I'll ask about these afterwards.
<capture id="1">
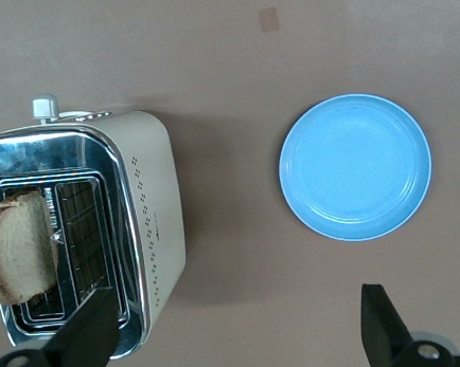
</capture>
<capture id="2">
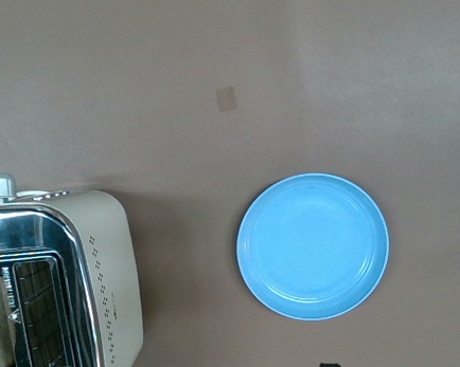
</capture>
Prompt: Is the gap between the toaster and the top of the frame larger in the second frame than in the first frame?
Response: yes

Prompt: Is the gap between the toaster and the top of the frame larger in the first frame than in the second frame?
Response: no

